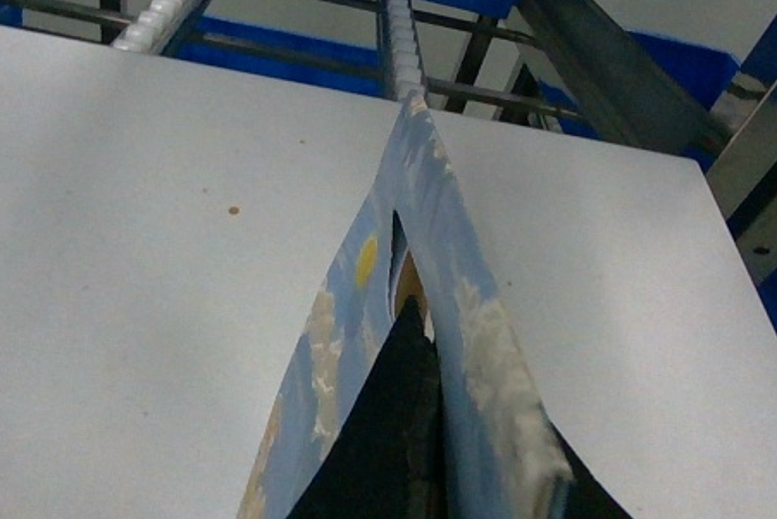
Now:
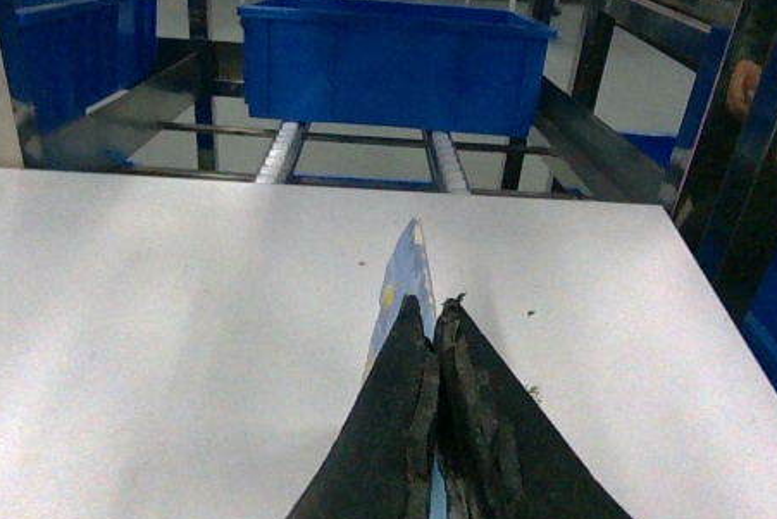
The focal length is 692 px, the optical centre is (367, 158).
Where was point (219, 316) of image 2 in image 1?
out of view
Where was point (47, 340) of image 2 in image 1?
out of view
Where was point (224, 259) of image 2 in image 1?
[2, 173]
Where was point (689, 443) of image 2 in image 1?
out of view
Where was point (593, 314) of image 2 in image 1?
[591, 341]
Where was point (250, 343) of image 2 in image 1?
out of view
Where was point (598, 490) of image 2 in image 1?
on the gripper
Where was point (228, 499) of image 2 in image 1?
out of view
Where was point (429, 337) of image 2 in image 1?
on the gripper
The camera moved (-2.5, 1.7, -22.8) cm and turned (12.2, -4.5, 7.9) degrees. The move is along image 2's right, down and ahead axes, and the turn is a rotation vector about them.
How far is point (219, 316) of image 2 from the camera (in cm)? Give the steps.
In image 1: out of view, so can't triangulate
Depth by eye ≈ 49.6 cm
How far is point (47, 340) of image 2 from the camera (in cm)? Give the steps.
In image 1: out of view, so can't triangulate
Depth by eye ≈ 46.7 cm
